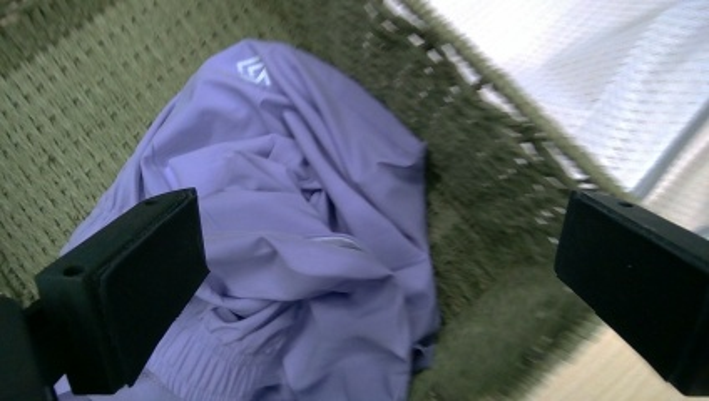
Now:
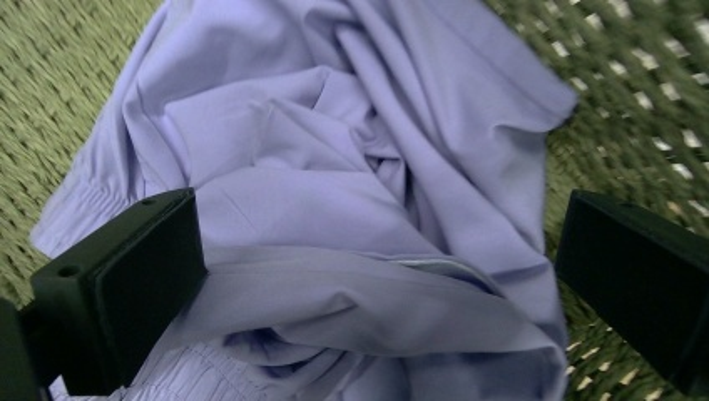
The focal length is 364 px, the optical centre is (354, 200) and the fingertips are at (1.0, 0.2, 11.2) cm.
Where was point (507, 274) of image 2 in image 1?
[400, 266]
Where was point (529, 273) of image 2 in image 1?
[410, 261]
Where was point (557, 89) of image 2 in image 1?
[412, 139]
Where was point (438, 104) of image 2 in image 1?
[344, 152]
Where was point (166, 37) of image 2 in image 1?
[173, 117]
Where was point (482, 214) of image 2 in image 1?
[375, 221]
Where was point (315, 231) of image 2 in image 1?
[259, 227]
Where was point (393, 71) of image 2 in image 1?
[316, 134]
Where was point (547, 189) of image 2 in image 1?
[430, 211]
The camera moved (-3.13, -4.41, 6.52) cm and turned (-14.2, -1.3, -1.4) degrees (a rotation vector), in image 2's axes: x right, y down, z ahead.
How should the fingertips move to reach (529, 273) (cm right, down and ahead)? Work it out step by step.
Match in image 1: (410, 261)
Lens distortion: small
Without the rotation = (410, 261) rotated by (14.2, 1.3, 1.4) degrees = (417, 172)
Shift in x = 417 - 529 = -112 px
Pixels from centre = 417 - 354 = 63 px
Depth = (focal length * move right - pixels from centre * move ahead) / shift = (364 * (-3.13) - 63 * 6.52) / (-112) = (-1139.32 - 410.76) / (-112) = -1550.08 / (-112) = 13.8 cm
Right of the camera = (x - centre x) * depth / focal length = (529 - 354) * 13.8 / 364 = 6.6 cm
Down from the camera = (y - centre y) * depth / focal length = (273 - 200) * 13.8 / 364 = 2.8 cm
Offset = (right, down, depth) - fingertips = (6.6, 2.8, 13.8) - (1.0, 0.2, 11.2) = (5.6, 2.6, 2.6) cm
Between the fingers? no
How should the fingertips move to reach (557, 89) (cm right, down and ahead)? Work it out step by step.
Match in image 1: (412, 139)
Lens distortion: small
Without the rotation = (412, 139) rotated by (14.2, 1.3, 1.4) degrees = (428, 41)
Shift in x = 428 - 557 = -129 px
Pixels from centre = 428 - 354 = 74 px
Depth = (focal length * move right - pixels from centre * move ahead) / shift = (364 * (-3.13) - 74 * 6.52) / (-129) = (-1139.32 - 482.48) / (-129) = -1621.8 / (-129) = 12.6 cm
Right of the camera = (x - centre x) * depth / focal length = (557 - 354) * 12.6 / 364 = 7.0 cm
Down from the camera = (y - centre y) * depth / focal length = (89 - 200) * 12.6 / 364 = -3.8 cm
Offset = (right, down, depth) - fingertips = (7.0, -3.8, 12.6) - (1.0, 0.2, 11.2) = (6.0, -4.0, 1.4) cm
Between the fingers? no
